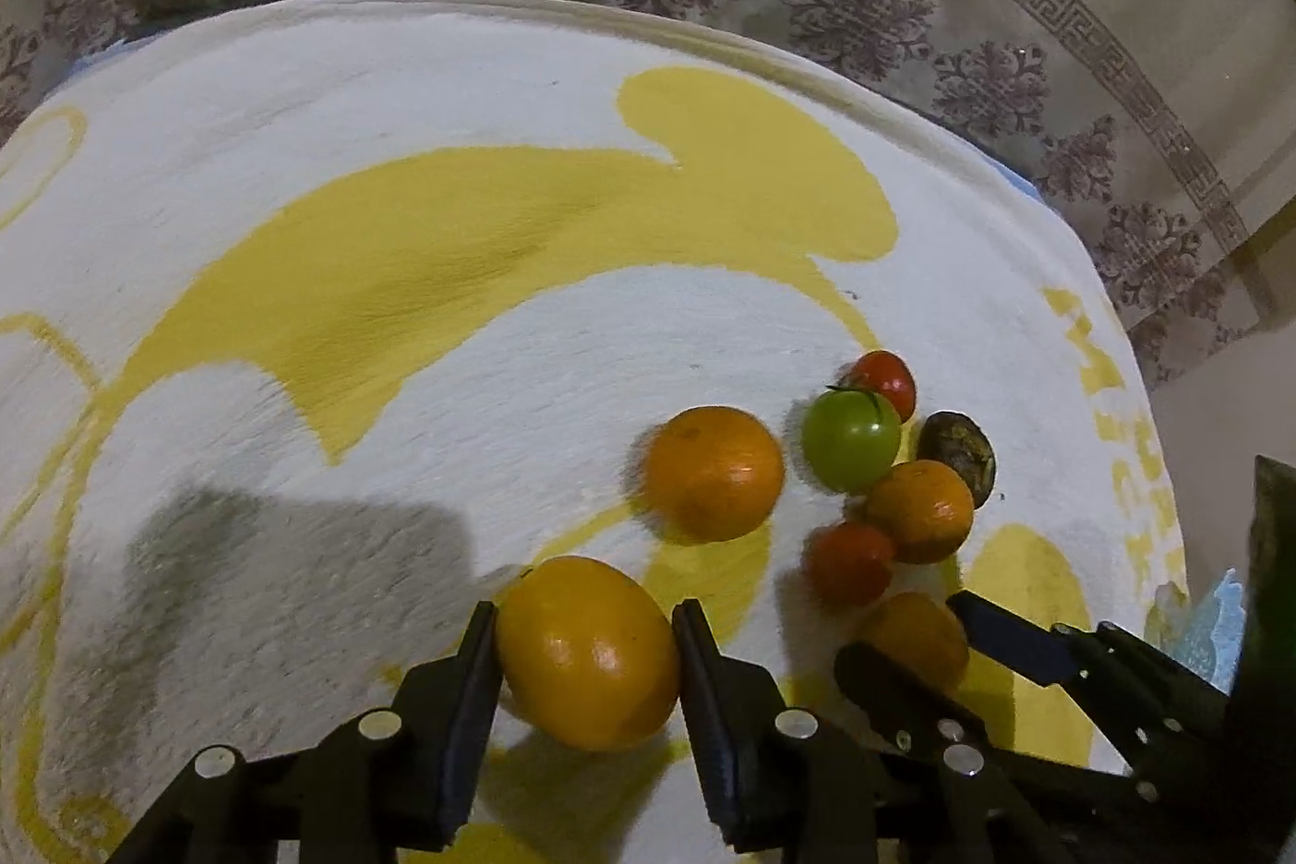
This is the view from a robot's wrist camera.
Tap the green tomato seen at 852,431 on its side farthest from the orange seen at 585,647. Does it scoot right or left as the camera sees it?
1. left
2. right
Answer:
1.
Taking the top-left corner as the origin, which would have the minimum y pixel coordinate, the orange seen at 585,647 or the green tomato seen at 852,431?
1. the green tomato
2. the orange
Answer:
1.
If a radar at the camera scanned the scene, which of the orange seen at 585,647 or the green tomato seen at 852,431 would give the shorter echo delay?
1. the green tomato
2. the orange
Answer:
2.
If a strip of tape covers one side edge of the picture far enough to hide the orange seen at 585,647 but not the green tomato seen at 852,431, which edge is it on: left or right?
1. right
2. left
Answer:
2.
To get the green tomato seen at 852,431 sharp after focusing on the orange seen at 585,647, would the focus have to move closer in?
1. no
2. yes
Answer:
1.
